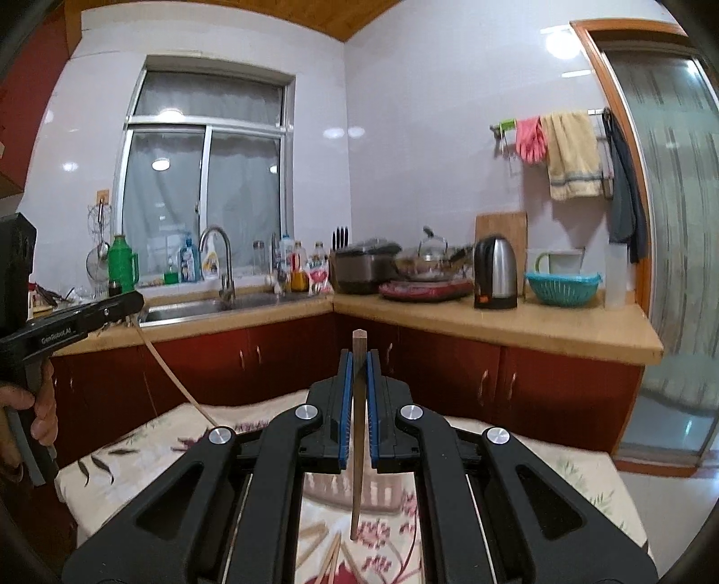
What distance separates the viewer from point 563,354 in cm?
48.3

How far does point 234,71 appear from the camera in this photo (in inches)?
52.04

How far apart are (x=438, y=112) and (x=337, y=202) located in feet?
2.94

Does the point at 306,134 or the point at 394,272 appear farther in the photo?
the point at 306,134

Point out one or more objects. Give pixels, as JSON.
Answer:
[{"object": "table", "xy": [134, 467]}, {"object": "pale chopstick", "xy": [175, 382]}, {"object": "dark chopstick", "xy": [358, 440]}]

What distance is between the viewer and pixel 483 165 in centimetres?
111.2

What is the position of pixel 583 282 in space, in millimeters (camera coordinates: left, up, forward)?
(-672, 20, 634)

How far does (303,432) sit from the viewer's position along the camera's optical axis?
2.72 inches

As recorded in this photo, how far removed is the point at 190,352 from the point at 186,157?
4.204 feet

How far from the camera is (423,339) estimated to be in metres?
0.80

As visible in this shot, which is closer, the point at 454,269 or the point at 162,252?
the point at 454,269

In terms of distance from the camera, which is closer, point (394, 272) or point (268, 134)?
point (394, 272)

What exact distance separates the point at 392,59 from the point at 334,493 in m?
2.15

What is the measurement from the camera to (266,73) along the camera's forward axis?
1420 mm

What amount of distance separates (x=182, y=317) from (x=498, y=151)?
1.48 metres

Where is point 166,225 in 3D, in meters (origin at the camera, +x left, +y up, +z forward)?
(1.140, 0.375, 1.309)

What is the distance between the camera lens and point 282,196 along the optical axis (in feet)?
5.57

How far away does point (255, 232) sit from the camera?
5.416ft
